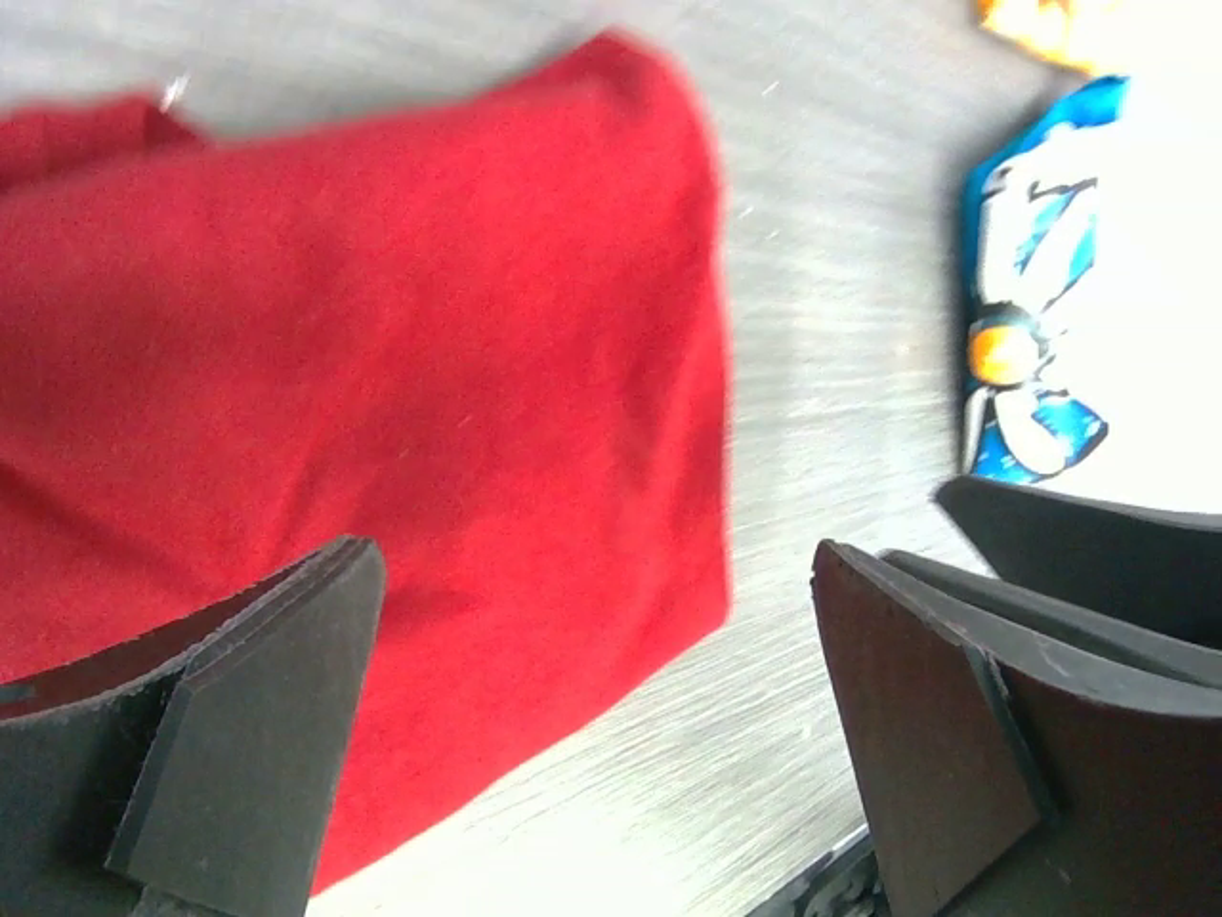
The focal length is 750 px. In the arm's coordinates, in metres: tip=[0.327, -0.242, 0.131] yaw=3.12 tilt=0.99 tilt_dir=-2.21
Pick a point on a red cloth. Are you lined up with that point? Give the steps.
Red cloth: at (426, 333)
Where the gripper would land if lowered straight down: (389, 495)
Gap right in the picture ≈ 0.011 m
Gap up in the picture ≈ 0.046 m
Picture right, in the arm's axes = (cos(yaw), sin(yaw)) = (cos(3.12), sin(3.12)) = (-1.000, 0.022)
Picture up, in the arm's axes = (-sin(yaw), cos(yaw)) = (-0.022, -1.000)
Move = gap right × picture right + gap up × picture up = 0.011 × (-1.000, 0.022) + 0.046 × (-0.022, -1.000) = (-0.012, -0.046) m
Goal = tip + move = (0.327, -0.242) + (-0.012, -0.046) = (0.315, -0.288) m
Length of the move = √((-0.012)² + (-0.046)²) = 0.048 m
Lined up (within 0.02 m)? 0.048 ≥ 0.02, so no
